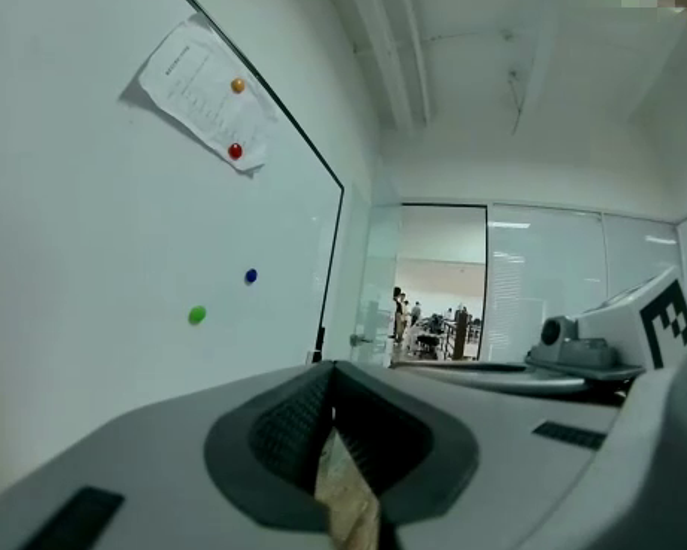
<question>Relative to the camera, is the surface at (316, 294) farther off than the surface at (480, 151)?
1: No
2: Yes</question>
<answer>1</answer>
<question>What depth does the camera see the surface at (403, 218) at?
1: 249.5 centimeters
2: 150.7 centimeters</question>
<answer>1</answer>
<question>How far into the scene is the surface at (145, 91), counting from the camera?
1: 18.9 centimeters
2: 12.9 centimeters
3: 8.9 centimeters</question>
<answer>1</answer>
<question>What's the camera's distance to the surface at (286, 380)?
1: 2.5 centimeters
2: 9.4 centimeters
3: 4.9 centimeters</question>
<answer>2</answer>
